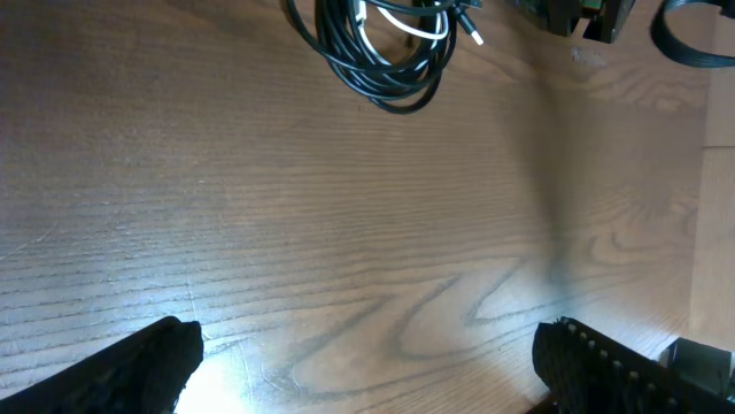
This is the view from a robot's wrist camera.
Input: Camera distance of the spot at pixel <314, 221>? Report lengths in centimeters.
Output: 25.4 cm
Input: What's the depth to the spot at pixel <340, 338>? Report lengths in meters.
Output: 0.274 m
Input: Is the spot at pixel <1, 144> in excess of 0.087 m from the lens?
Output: Yes
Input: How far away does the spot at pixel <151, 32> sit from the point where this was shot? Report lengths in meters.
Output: 0.190 m
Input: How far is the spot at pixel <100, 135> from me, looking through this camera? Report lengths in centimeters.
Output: 18.1 cm
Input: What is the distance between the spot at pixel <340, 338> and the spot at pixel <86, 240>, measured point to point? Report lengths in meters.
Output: 0.169 m
